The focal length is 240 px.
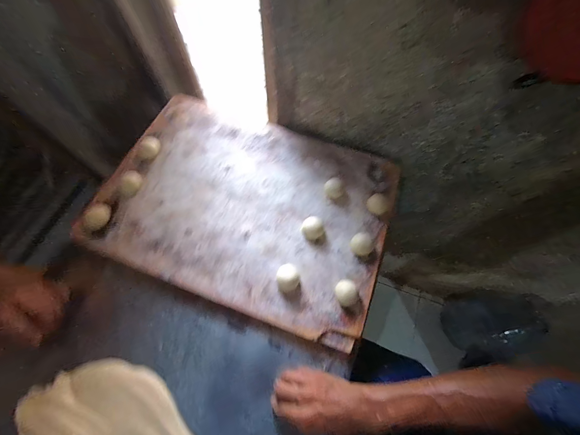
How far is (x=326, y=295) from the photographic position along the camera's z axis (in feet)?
1.52

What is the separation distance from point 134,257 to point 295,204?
1.122 feet

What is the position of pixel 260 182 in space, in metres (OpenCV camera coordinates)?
(-0.067, -0.079, 0.559)

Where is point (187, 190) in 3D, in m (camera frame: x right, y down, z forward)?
(-0.230, -0.060, 0.550)

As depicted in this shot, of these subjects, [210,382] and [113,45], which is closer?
[210,382]

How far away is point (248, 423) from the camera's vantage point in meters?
0.41

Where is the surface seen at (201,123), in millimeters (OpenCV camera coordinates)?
(-231, -246, 637)

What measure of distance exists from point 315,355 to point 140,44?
0.83 meters

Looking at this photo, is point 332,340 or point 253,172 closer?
point 332,340

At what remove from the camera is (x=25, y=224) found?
437mm

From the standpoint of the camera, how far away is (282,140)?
602 millimetres

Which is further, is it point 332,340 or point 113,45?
point 113,45

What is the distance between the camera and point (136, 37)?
1.985 feet

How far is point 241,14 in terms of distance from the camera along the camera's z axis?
0.65 metres

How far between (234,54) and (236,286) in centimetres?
65.5

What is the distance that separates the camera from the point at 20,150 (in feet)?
1.48

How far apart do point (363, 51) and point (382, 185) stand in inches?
10.58

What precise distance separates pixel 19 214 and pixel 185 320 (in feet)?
1.13

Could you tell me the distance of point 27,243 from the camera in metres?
0.43

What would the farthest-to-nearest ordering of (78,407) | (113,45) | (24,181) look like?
(113,45), (24,181), (78,407)

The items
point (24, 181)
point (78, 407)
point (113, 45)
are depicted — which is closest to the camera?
point (78, 407)

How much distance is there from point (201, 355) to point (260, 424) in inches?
6.00

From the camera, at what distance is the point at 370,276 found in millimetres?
476
